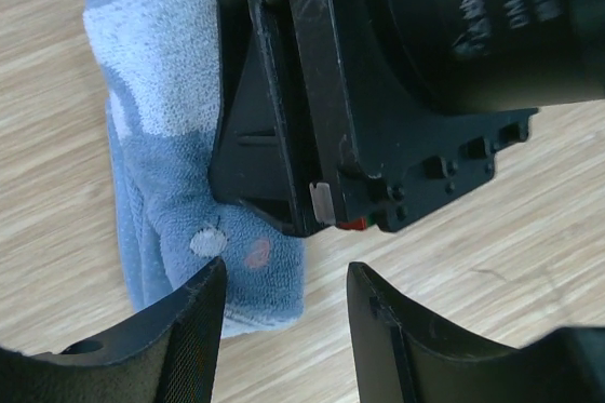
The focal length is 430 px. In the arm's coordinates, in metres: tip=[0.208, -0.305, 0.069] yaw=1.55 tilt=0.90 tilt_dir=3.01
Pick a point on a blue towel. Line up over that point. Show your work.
Blue towel: pixel (149, 17)
Spot straight below the gripper: (286, 268)
Error right in the picture ≈ -0.048 m
Error up in the picture ≈ 0.086 m
Picture right, in the arm's axes = (cos(yaw), sin(yaw)) = (cos(1.55), sin(1.55)) = (0.021, 1.000)
Picture up, in the arm's axes = (-sin(yaw), cos(yaw)) = (-1.000, 0.021)
Move = error right × picture right + error up × picture up = -0.048 × (0.021, 1.000) + 0.086 × (-1.000, 0.021) = (-0.087, -0.046) m
Target = tip + move = (0.208, -0.305) + (-0.087, -0.046) = (0.121, -0.351) m
Length of the move = √((-0.087)² + (-0.046)²) = 0.098 m
Lined up before the move (within 0.02 m)? 0.098 ≥ 0.02, so no
